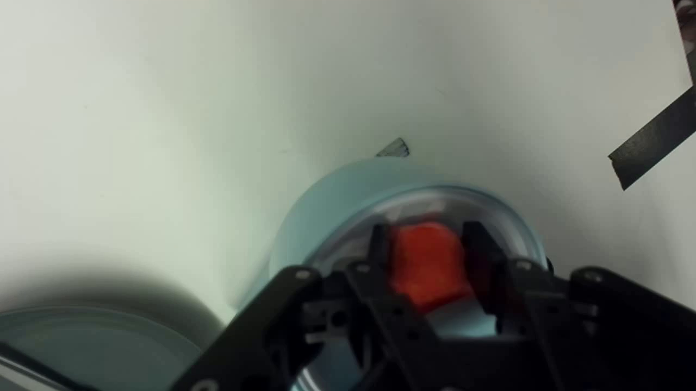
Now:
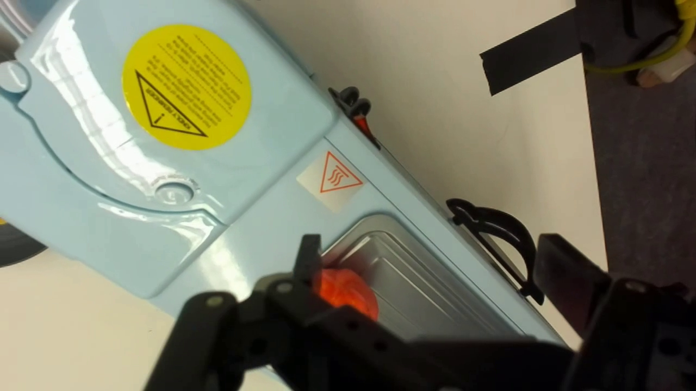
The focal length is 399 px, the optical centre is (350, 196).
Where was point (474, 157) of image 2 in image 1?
[613, 252]
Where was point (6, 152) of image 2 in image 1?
out of view
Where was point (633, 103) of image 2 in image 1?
hidden
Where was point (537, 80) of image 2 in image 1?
[664, 163]
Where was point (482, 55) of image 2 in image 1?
[610, 156]
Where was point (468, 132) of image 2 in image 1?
[604, 231]
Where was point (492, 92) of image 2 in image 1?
[624, 187]
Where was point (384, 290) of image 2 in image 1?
out of view
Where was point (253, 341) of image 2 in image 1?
on the gripper
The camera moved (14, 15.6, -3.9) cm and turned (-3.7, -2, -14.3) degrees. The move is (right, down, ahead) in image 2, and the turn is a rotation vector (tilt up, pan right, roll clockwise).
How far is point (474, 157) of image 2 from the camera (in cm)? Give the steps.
Match in image 1: (613, 252)
Lens distortion: small
Corrected for the turn = (613, 252) rotated by (3.7, 2, 14.3) degrees = (611, 293)
Disparity in x = 611 - 474 = 137 px
Pixels from centre = 611 - 350 = 261 px
Depth = (focal length × move right - pixels from centre × move ahead) / disparity = (399 × 14 - 261 × (-3.9)) / 137 = (5586 - (-1017.9)) / 137 = 6603.9 / 137 = 48.2 cm
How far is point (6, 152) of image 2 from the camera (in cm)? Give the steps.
Match in image 1: out of view, so can't triangulate
Depth ≈ 21.3 cm
